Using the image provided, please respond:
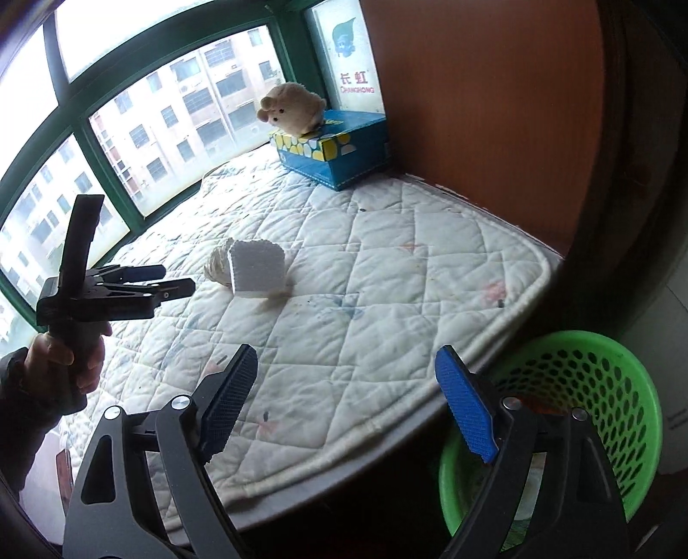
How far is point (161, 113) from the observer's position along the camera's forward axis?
47.5 cm

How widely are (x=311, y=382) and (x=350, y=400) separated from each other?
37 mm

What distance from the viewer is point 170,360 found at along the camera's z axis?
25.7 centimetres

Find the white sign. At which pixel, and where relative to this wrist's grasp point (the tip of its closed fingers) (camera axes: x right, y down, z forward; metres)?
[352,60], offset (0.021, -0.811, 0.583)

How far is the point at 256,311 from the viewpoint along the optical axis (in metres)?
0.28

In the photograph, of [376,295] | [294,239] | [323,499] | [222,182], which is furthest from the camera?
[222,182]

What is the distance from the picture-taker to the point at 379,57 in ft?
0.87

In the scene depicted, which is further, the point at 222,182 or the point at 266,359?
the point at 222,182

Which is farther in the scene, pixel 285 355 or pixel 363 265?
pixel 363 265

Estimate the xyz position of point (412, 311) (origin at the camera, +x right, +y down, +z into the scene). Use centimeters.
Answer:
(5.8, 3.0, 22.7)

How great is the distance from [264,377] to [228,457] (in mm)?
83

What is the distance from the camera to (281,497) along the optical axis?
0.485 ft

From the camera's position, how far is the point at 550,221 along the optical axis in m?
0.22

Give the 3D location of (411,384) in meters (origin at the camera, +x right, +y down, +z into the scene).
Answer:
(0.049, 0.081, 0.185)

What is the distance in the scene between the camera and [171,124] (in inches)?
20.26

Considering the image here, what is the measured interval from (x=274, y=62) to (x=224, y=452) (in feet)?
2.86

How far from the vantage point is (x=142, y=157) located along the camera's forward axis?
50.9 cm

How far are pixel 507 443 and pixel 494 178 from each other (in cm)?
28.6
